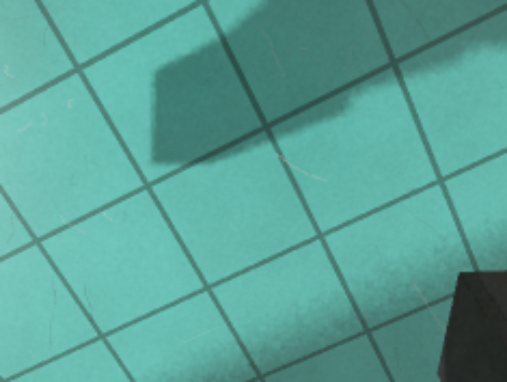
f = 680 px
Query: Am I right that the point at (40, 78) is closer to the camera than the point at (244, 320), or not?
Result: Yes.
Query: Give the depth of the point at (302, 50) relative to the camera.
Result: 13.6 centimetres.
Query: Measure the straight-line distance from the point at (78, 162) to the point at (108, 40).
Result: 2.6 centimetres.
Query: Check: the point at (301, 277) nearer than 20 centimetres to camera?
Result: Yes.
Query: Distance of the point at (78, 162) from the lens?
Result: 14.0 centimetres.
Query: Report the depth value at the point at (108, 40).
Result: 13.2 centimetres.
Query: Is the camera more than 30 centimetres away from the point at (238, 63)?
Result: No.
